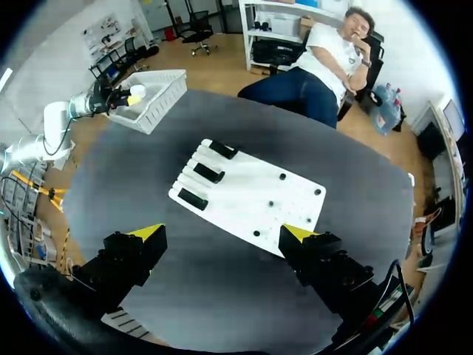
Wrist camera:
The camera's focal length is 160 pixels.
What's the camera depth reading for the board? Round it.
29 cm

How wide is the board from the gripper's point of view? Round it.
16 cm

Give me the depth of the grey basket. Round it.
37 cm

